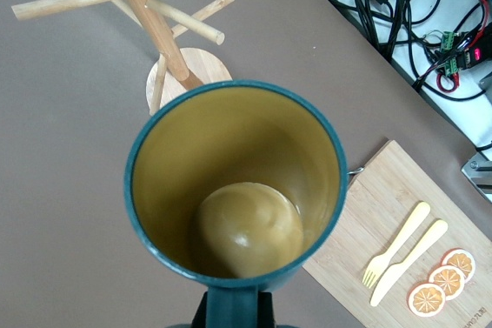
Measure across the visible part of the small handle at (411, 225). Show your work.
Physical size ≈ 10.1 cm
Edge pixels: (389, 256), (427, 203)
Size in the image = √((427 − 389)² + (256 − 203)²) = 65 px
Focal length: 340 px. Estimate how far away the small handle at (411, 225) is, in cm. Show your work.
Distance = focal length × physical size / size in the image = 340 × 10.1 / 65 = 52.8 cm
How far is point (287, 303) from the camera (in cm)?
53.7
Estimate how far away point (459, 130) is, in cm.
53.8
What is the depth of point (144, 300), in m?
0.525
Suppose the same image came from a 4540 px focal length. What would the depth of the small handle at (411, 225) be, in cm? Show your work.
Distance = focal length × physical size / size in the image = 4540 × 10.1 / 65 = 705.4 cm
